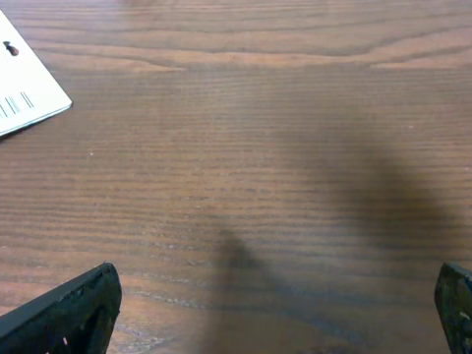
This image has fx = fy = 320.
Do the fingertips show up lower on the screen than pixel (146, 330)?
No.
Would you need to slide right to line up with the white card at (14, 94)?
no
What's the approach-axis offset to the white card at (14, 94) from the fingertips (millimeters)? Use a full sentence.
The approach-axis offset between the TCP and the white card at (14, 94) is 160 mm.
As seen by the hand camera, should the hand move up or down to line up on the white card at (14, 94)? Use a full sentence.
In the gripper's camera frame, the direction toward the white card at (14, 94) is up.
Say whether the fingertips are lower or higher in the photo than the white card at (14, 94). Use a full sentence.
In the photo, the fingertips appear lower than the white card at (14, 94).
